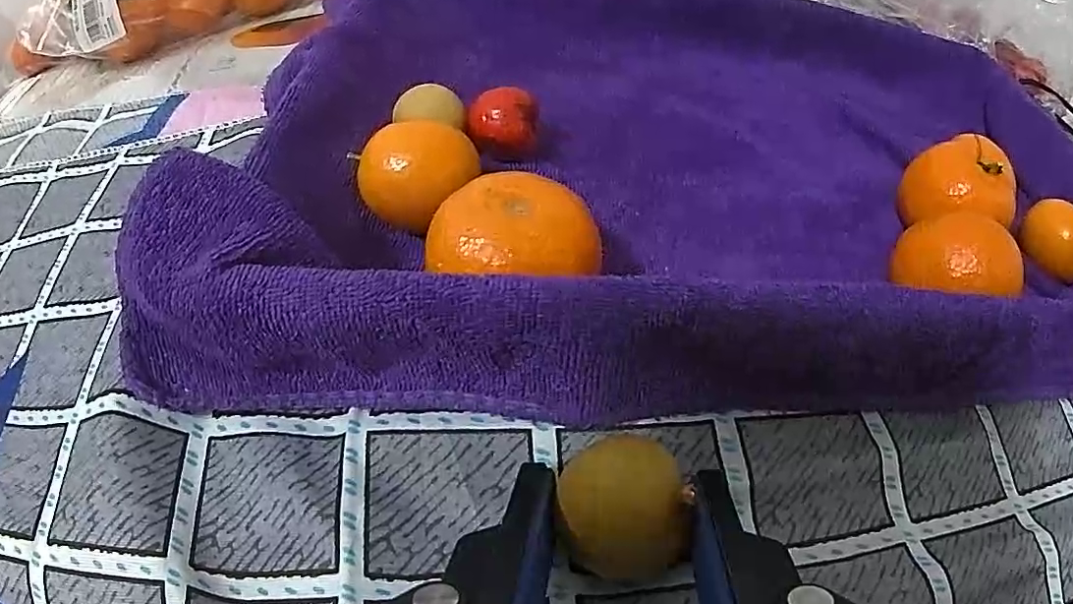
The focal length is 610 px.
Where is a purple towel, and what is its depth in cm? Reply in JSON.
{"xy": [735, 137], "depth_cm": 21.9}
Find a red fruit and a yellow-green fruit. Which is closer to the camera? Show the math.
Red fruit: pixel (500, 123), depth ≈ 17.5 cm
Yellow-green fruit: pixel (620, 492), depth ≈ 10.6 cm
Compare the depths: 10.6 < 17.5
Closer: yellow-green fruit
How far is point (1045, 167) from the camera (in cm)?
23.0
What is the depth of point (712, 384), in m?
0.132
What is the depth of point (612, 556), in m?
0.105
